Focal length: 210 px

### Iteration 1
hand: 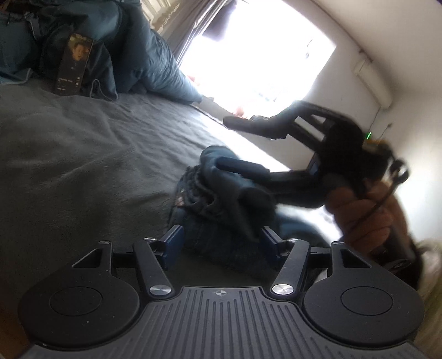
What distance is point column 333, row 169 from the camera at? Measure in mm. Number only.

182

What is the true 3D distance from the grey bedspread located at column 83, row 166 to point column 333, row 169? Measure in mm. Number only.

259


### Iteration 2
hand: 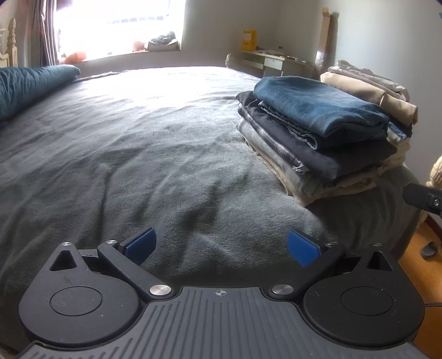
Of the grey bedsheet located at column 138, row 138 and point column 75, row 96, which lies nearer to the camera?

grey bedsheet located at column 138, row 138

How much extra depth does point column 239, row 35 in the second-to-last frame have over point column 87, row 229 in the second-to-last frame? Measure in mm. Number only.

2223

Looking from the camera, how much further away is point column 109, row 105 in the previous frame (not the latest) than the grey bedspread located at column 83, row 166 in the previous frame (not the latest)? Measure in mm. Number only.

220

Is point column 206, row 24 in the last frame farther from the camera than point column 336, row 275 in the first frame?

Yep

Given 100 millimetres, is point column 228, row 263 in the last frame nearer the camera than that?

Nope

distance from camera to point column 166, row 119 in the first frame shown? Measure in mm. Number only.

676

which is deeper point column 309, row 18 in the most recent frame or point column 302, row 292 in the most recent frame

point column 309, row 18 in the most recent frame

